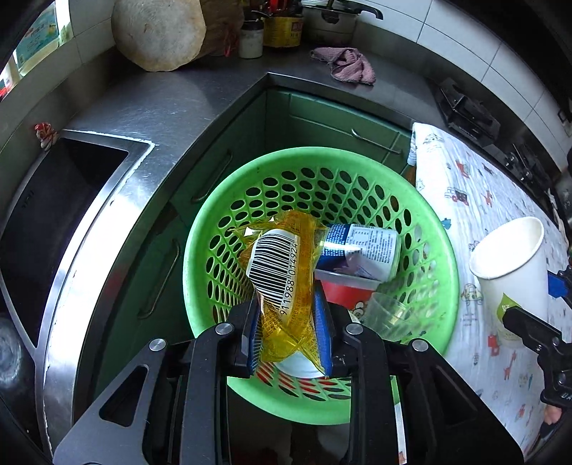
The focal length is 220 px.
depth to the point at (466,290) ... 19 centimeters
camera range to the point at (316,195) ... 29 centimeters
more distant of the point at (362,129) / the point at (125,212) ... the point at (362,129)
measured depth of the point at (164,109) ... 30 centimeters
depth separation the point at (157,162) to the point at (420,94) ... 21 centimeters
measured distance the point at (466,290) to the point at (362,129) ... 40 centimeters
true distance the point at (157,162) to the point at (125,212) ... 8 centimeters
